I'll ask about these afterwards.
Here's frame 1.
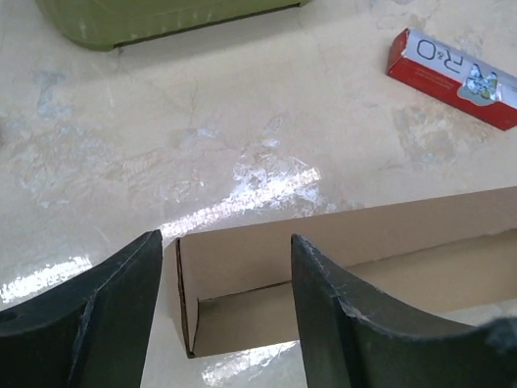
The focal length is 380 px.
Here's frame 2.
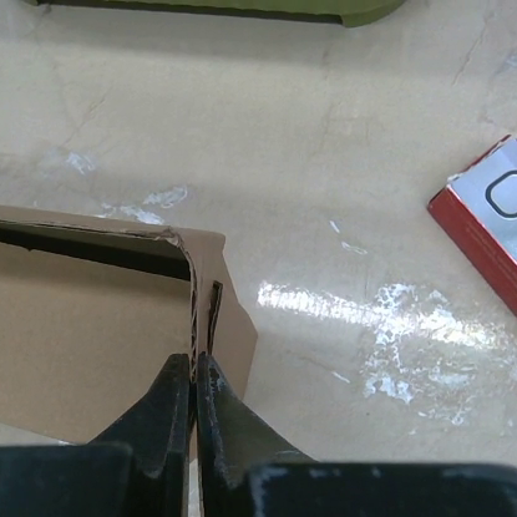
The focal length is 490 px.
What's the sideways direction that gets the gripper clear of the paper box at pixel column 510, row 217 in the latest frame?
left
